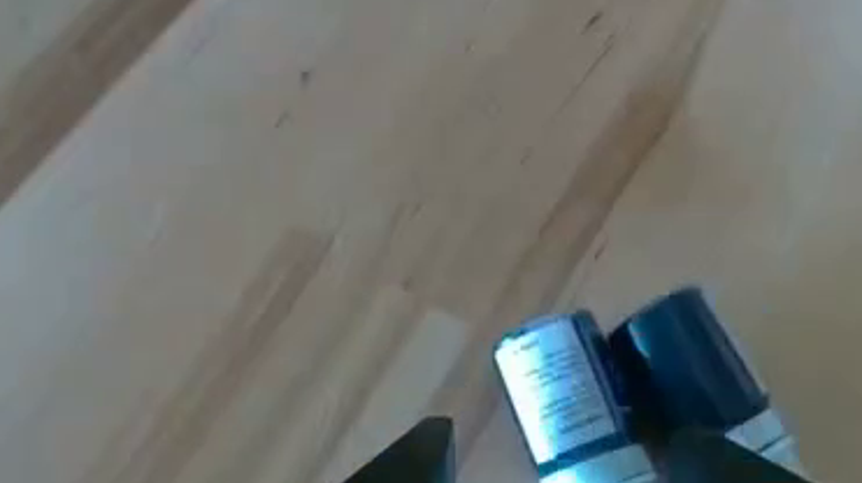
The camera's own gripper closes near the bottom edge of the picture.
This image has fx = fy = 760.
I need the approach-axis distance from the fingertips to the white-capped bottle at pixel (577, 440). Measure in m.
0.013 m
